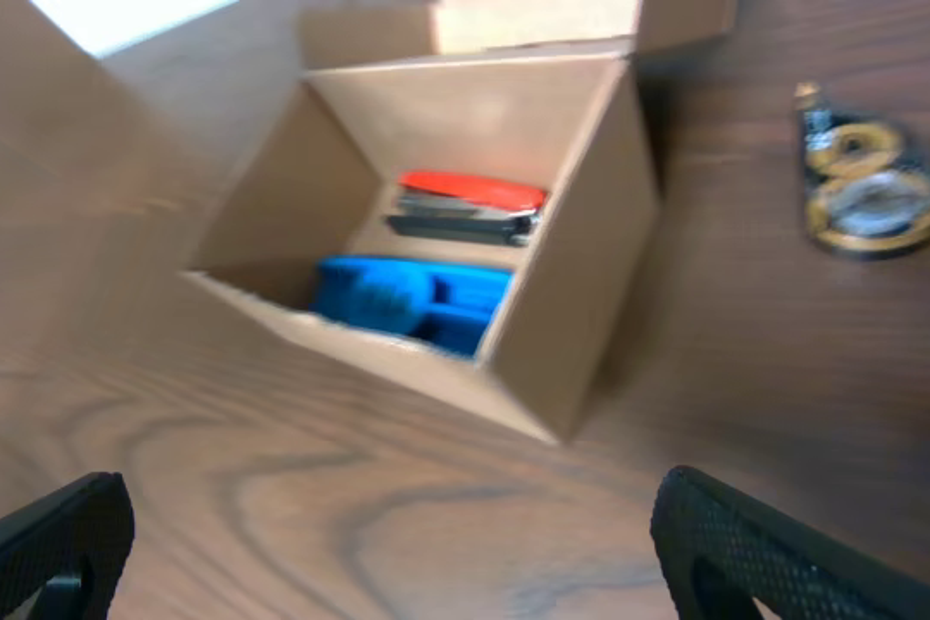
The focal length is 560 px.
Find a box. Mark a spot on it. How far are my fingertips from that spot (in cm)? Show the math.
Where the fingertips would meet: pixel (384, 513), depth ≈ 9.5 cm
Box: pixel (522, 114), depth ≈ 26.5 cm
Forward = object depth - fingertip depth = 26.5 - 9.5 = 17.0 cm
Right of the fingertips ≈ 6.5 cm
Down from the fingertips ≈ -12.7 cm
Total distance = √(forward² + right² + down²) = √(17.0² + 6.5² + (-12.7)²) = 22.2 cm
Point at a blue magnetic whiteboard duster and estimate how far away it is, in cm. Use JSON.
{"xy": [422, 300], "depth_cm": 29.2}
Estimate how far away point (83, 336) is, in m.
0.508
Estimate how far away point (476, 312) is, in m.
0.278
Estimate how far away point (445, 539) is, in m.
0.258
